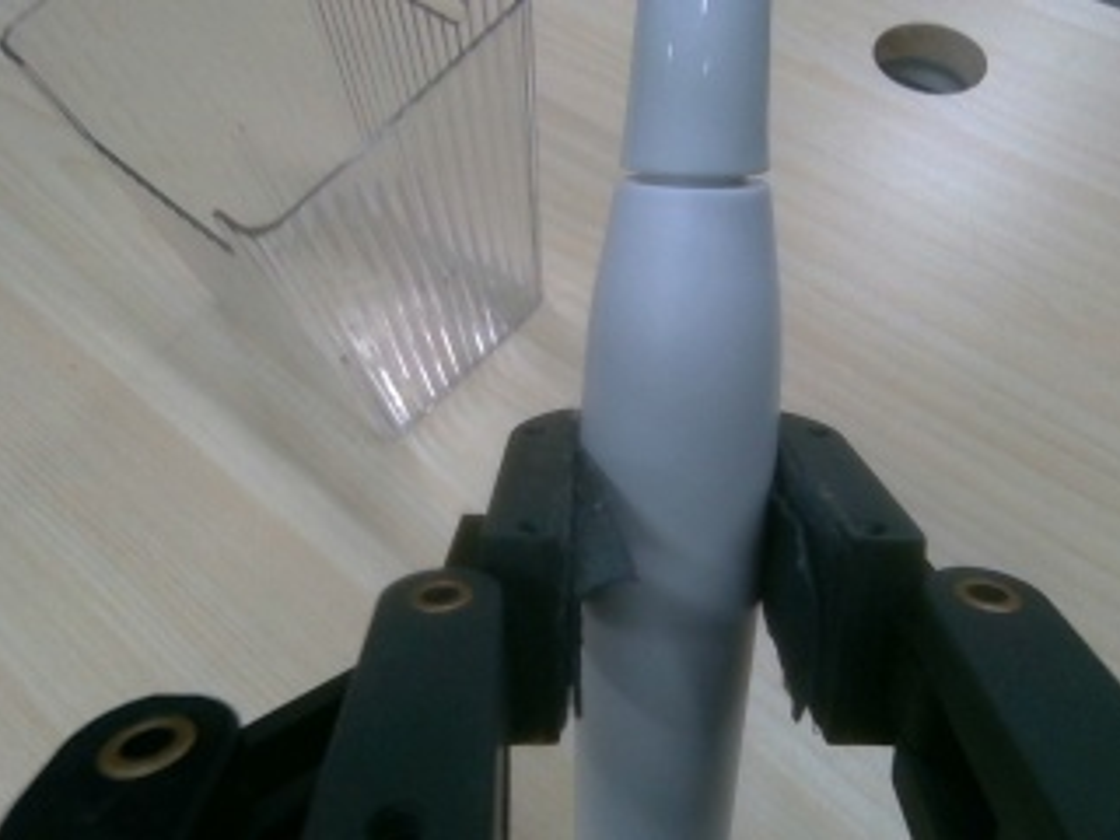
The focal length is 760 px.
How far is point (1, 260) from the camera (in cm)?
29.4
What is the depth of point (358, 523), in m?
0.241
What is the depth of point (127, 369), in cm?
26.8
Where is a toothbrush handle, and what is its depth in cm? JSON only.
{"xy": [680, 376], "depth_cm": 8.3}
